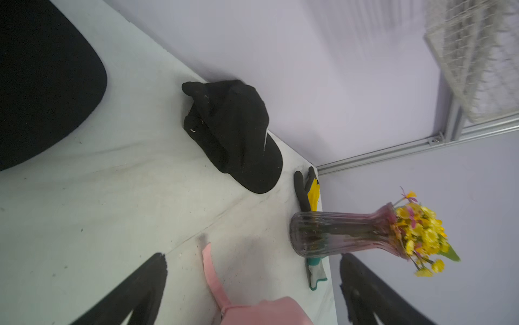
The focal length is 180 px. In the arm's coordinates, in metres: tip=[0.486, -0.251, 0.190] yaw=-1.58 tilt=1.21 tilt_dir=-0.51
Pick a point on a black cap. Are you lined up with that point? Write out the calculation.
Black cap: at (226, 121)
Going straight down, the gripper lands at: (128, 265)
Offset right in the picture: about 0.044 m
Offset up in the picture: about 0.162 m
Picture right, in the arm's axes = (cos(yaw), sin(yaw)) = (cos(-1.58), sin(-1.58)) = (-0.009, -1.000)
Picture up, in the arm's axes = (-sin(yaw), cos(yaw)) = (1.000, -0.009)
Move = offset right * picture right + offset up * picture up = 0.044 * (-0.009, -1.000) + 0.162 * (1.000, -0.009) = (0.162, -0.045) m
Goal = tip + move = (0.486, -0.251) + (0.162, -0.045) = (0.648, -0.296) m
Length of the move = sqrt(0.162^2 + (-0.045)^2) = 0.168 m
Lined up (within 0.02 m)? 0.168 >= 0.02, so no
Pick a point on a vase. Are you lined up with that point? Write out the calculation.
Vase: at (325, 234)
Going straight down, the gripper lands at: (128, 265)
Offset right in the picture: about 0.346 m
Offset up in the picture: about 0.057 m
Picture right, in the arm's axes = (cos(yaw), sin(yaw)) = (cos(-1.58), sin(-1.58)) = (-0.009, -1.000)
Picture up, in the arm's axes = (-sin(yaw), cos(yaw)) = (1.000, -0.009)
Move = offset right * picture right + offset up * picture up = 0.346 * (-0.009, -1.000) + 0.057 * (1.000, -0.009) = (0.054, -0.347) m
Goal = tip + move = (0.486, -0.251) + (0.054, -0.347) = (0.540, -0.598) m
Length of the move = sqrt(0.054^2 + (-0.347)^2) = 0.351 m
Lined up (within 0.02 m)? 0.351 >= 0.02, so no
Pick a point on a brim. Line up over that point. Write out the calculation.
Brim: at (258, 178)
Going straight down, the gripper lands at: (128, 265)
Offset right in the picture: about 0.185 m
Offset up in the picture: about 0.144 m
Picture right, in the arm's axes = (cos(yaw), sin(yaw)) = (cos(-1.58), sin(-1.58)) = (-0.009, -1.000)
Picture up, in the arm's axes = (-sin(yaw), cos(yaw)) = (1.000, -0.009)
Move = offset right * picture right + offset up * picture up = 0.185 * (-0.009, -1.000) + 0.144 * (1.000, -0.009) = (0.142, -0.186) m
Goal = tip + move = (0.486, -0.251) + (0.142, -0.186) = (0.628, -0.437) m
Length of the move = sqrt(0.142^2 + (-0.186)^2) = 0.234 m
Lined up to begin with (within 0.02 m)? 0.234 >= 0.02, so no
